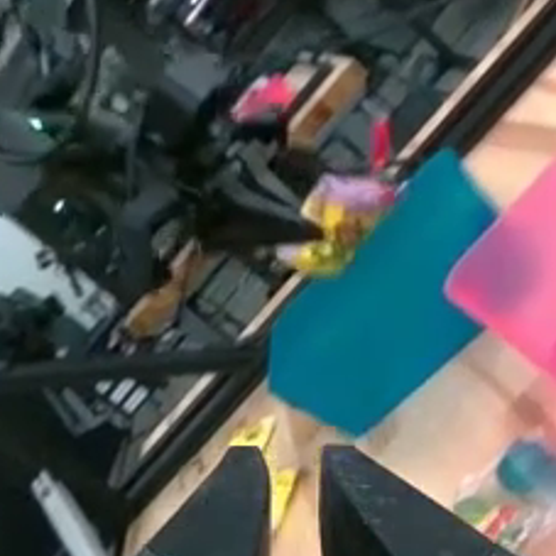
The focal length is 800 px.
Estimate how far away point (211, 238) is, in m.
0.528
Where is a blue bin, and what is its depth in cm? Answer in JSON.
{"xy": [371, 331], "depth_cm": 49.3}
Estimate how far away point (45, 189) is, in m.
0.505
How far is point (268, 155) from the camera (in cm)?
55.6
